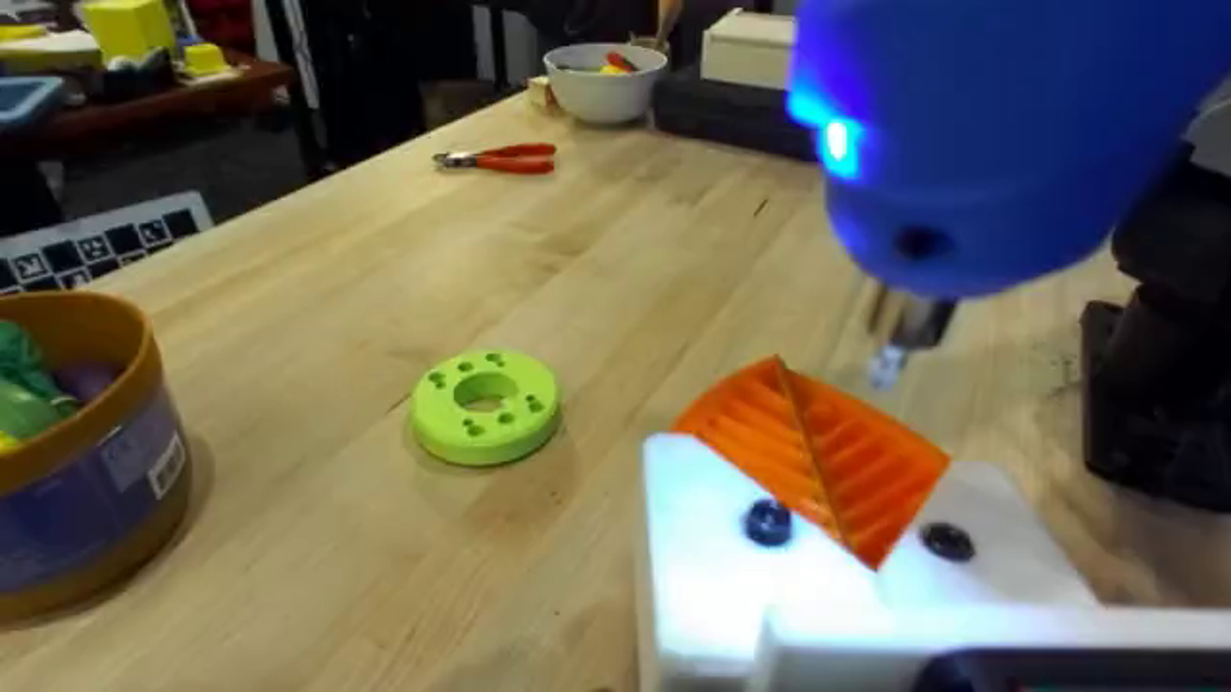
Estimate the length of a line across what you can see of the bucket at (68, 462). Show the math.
Actual size ≈ 14.9 cm
Opposite edges: (96, 293), (96, 594)
Apparent size = 594 - 293 = 301 px
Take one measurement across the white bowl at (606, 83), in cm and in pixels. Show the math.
Actual size ≈ 12.5 cm
Opposite edges: (549, 83), (653, 83)
Apparent size = 653 - 549 = 104 px
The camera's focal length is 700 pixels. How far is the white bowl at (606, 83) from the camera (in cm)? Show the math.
Depth = focal length * actual size / apparent size = 700 * 12.5 / 104 = 84.1 cm
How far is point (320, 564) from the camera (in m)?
0.344
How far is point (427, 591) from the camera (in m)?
0.332
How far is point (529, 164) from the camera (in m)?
0.750
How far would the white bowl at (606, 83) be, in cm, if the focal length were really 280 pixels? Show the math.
Depth = focal length * actual size / apparent size = 280 * 12.5 / 104 = 33.7 cm
